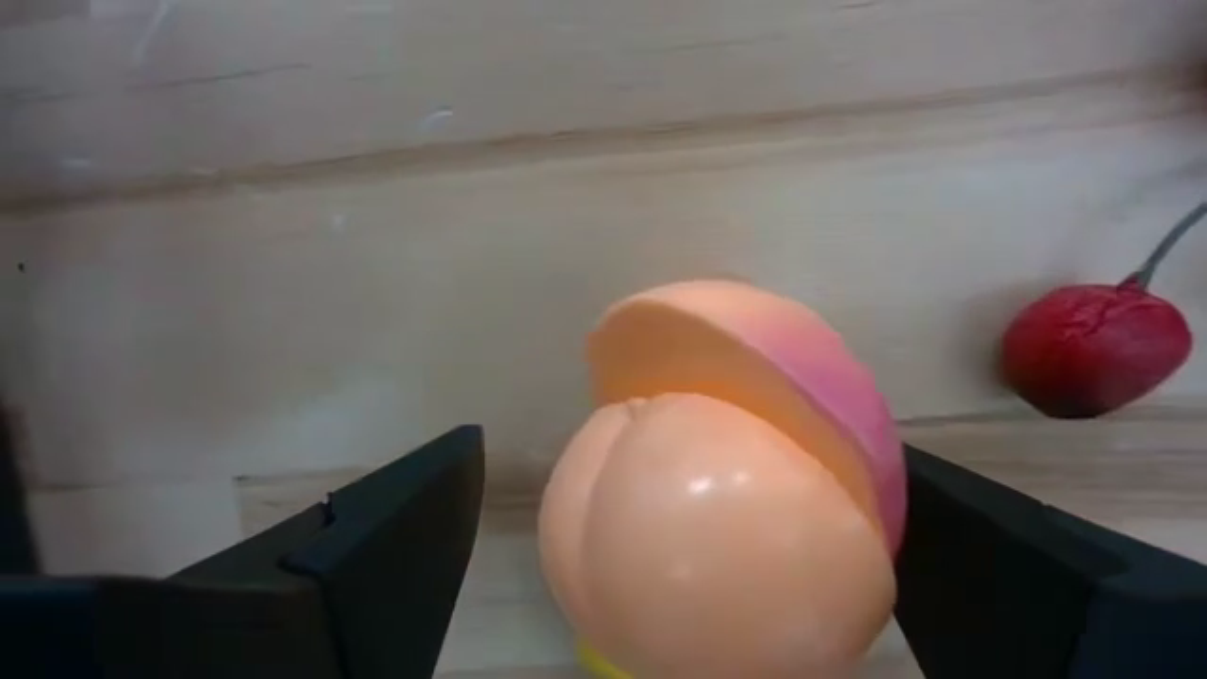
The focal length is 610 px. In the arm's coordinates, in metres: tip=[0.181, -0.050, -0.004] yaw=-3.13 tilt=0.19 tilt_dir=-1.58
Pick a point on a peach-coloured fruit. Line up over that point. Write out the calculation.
Peach-coloured fruit: at (717, 510)
Going straight down, the gripper lands at: (665, 452)
Gap right in the image ~ 0.004 m
Gap up in the image ~ 0.005 m, after correcting for the viewing angle (in raw pixels, the point is below the landing spot)
Image right, in the arm's axes = (cos(yaw), sin(yaw)) = (cos(-3.13), sin(-3.13)) = (-1.000, -0.012)
Image up, in the arm's axes = (-sin(yaw), cos(yaw)) = (0.012, -1.000)
Move = gap right * image right + gap up * image up = 0.004 * (-1.000, -0.012) + 0.005 * (0.012, -1.000) = (-0.004, -0.005) m
New position = tip + move = (0.181, -0.050) + (-0.004, -0.005) = (0.177, -0.055) m
Distance to move = sqrt((-0.004)**2 + (-0.005)**2) = 0.006 m
Lined up already (within 0.02 m)? 0.006 < 0.02, so yes
